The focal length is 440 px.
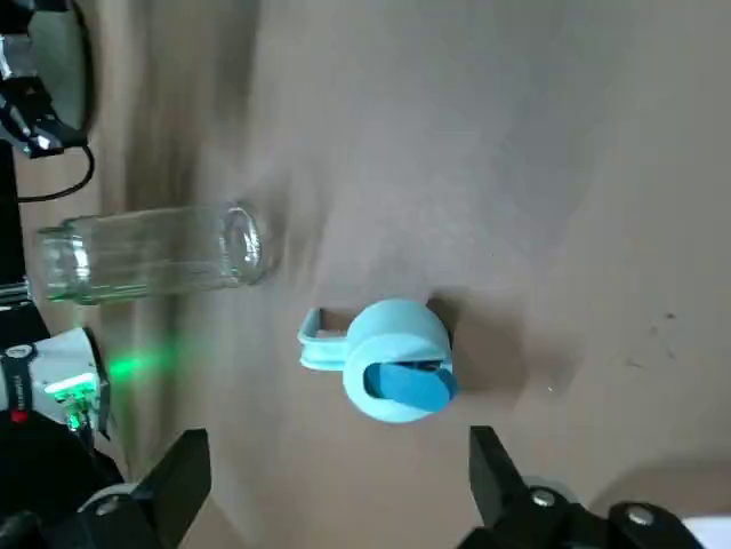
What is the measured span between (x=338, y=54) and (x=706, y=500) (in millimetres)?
327

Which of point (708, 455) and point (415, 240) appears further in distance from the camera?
point (415, 240)

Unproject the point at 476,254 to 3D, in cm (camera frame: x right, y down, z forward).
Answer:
(6.4, -1.3, 25.8)

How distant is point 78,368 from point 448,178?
2.841ft

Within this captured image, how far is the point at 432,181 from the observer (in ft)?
0.890

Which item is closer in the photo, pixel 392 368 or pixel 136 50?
pixel 392 368

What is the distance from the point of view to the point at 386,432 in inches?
13.13

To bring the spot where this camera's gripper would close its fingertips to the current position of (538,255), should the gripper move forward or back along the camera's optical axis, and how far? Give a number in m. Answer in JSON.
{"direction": "forward", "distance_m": 0.077}

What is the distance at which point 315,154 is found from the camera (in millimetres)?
341

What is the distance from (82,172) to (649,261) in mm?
876

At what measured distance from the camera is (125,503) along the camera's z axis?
0.324ft

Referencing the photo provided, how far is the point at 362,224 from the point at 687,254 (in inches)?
7.62

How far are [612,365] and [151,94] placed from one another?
22.12 inches

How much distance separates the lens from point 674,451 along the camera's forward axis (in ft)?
0.660

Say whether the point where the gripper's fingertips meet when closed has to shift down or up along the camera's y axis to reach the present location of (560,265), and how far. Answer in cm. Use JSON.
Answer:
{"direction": "up", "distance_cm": 6.0}

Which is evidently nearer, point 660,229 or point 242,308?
point 660,229

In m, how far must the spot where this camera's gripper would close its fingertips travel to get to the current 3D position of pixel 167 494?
0.062

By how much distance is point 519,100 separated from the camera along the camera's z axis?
22.7 centimetres

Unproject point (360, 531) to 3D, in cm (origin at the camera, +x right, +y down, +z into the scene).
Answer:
(-0.6, 21.7, 37.4)

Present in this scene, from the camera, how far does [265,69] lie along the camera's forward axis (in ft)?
1.212

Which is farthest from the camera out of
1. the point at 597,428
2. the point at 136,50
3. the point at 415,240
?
the point at 136,50

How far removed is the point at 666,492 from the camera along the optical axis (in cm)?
20.6

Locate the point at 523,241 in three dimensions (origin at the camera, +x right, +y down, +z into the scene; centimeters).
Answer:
(8.4, -1.9, 23.7)

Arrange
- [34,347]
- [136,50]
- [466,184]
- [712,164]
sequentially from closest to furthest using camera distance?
[712,164] → [466,184] → [136,50] → [34,347]

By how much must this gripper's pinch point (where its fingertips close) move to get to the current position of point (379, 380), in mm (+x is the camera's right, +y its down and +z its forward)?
(15, 1, 83)

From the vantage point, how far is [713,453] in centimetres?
19.1

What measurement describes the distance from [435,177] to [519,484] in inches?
7.73
